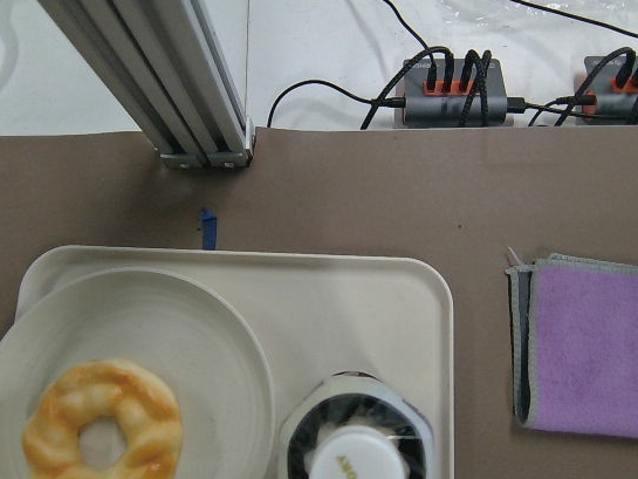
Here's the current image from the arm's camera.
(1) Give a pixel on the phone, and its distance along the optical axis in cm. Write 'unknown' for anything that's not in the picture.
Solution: unknown
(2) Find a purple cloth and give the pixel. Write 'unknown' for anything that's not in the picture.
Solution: <610, 349>
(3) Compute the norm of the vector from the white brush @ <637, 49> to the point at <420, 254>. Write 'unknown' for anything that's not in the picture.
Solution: unknown
